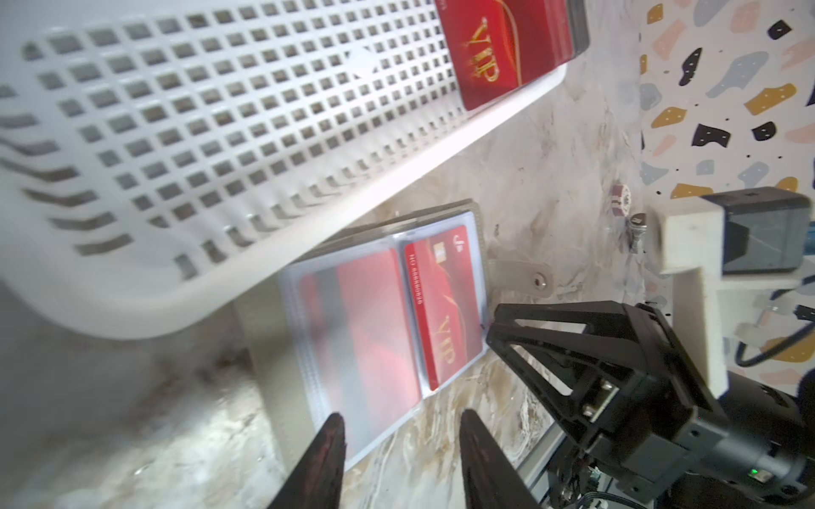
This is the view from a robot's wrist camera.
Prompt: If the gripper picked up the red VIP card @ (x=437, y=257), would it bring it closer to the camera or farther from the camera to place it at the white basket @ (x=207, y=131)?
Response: closer

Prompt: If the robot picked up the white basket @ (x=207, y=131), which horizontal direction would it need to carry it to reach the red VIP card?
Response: right

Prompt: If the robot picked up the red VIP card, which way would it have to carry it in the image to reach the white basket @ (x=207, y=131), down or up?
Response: up

